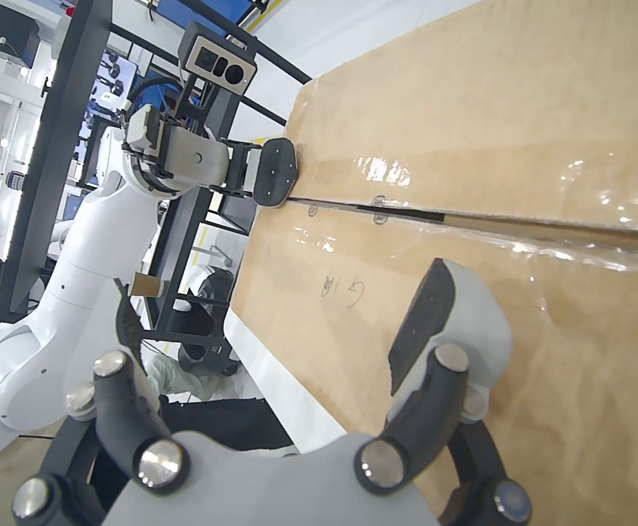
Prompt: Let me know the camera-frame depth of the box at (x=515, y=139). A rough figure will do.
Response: I'd estimate 13 cm.

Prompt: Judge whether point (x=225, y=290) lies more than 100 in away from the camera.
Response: No

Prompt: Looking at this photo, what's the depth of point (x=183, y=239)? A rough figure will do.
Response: 71 cm.

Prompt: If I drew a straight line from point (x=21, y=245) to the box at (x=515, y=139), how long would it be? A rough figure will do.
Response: Best guess: 81 cm.

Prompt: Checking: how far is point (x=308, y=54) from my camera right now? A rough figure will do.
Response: The camera is 196 cm from point (x=308, y=54).

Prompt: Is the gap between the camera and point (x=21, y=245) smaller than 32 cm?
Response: No

